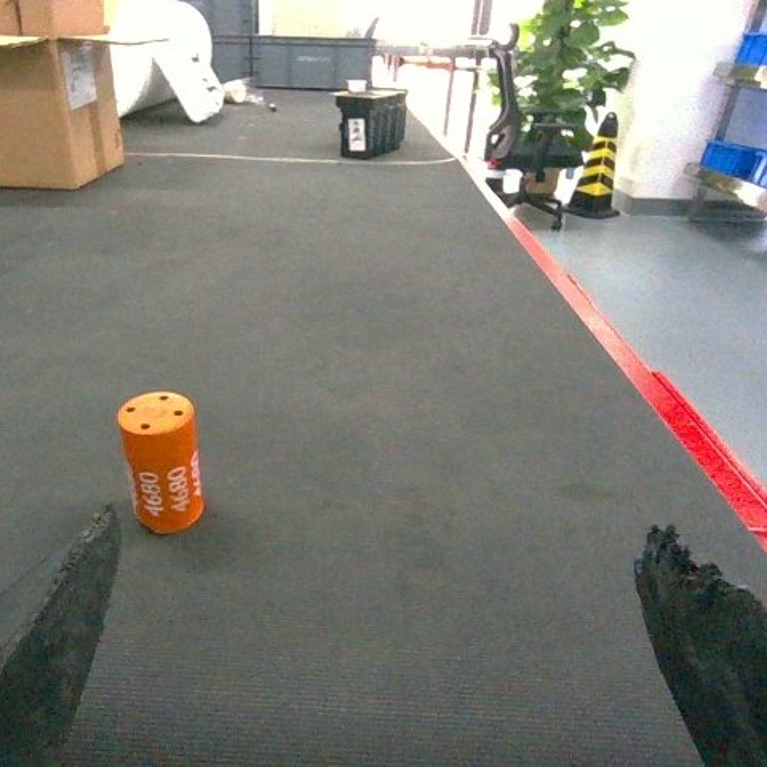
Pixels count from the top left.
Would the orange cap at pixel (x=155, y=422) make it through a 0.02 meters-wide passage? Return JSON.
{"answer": false}
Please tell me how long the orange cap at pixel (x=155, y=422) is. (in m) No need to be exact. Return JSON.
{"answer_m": 0.09}
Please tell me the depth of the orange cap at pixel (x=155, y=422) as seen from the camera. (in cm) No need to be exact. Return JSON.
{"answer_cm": 38}
